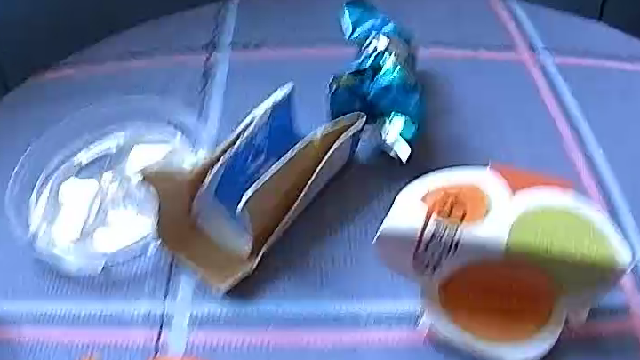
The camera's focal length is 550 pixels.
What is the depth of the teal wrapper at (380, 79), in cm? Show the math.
Real size ≈ 3.4 cm
Opposite edges: (335, 74), (420, 85)
Apparent size = √((420 − 335)² + (85 − 74)²) = 86 px
Distance from the camera = focal length × real size / apparent size = 550 × 3.4 / 86 = 21.7 cm
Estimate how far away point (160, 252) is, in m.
0.200
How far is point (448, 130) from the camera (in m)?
0.228
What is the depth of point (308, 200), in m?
0.199
